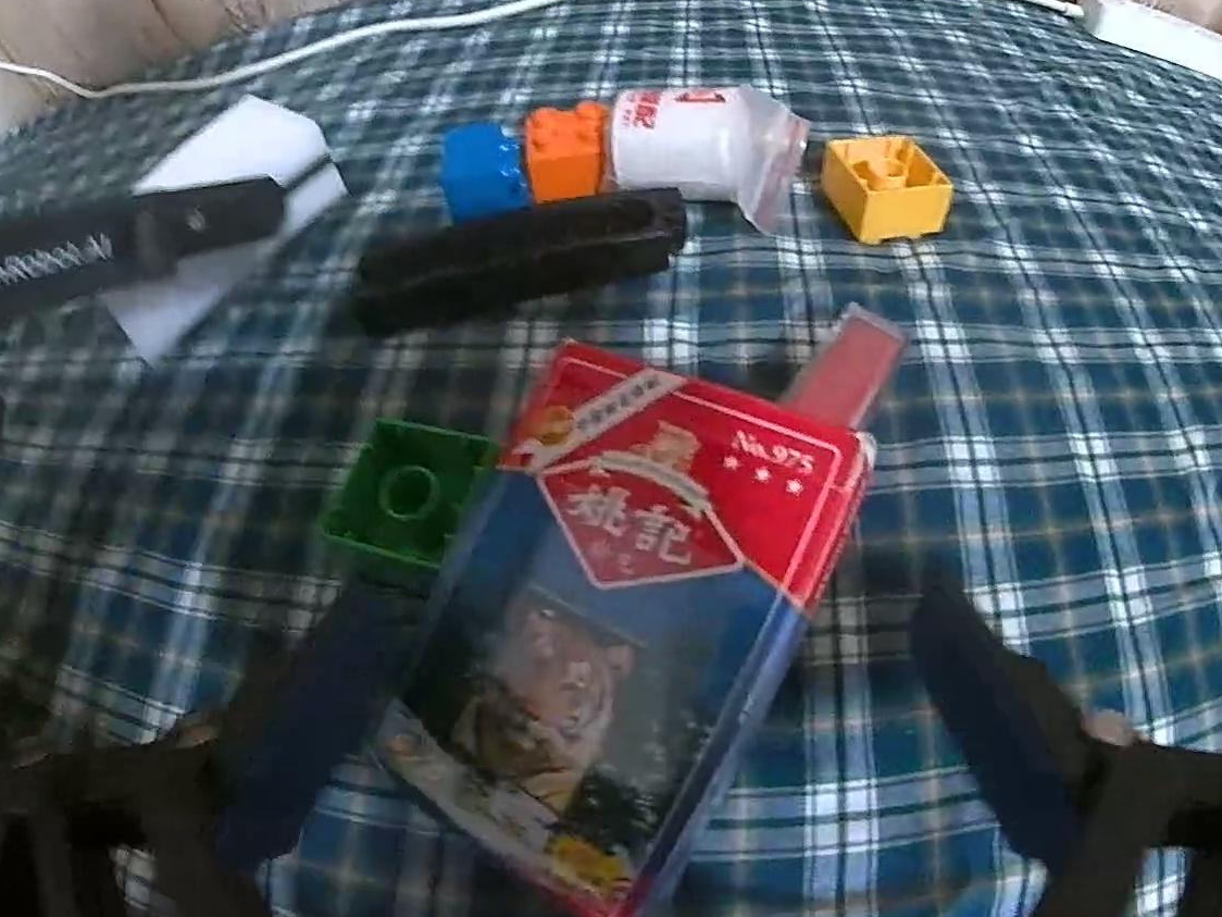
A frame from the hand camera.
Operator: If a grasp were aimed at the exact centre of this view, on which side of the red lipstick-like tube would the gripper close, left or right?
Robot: left
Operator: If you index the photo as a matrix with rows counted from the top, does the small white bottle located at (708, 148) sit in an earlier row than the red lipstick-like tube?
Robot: yes
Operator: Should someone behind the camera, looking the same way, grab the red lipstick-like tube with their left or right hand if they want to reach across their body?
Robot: left
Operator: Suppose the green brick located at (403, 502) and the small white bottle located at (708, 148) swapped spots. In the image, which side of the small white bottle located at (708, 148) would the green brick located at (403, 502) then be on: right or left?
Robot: right
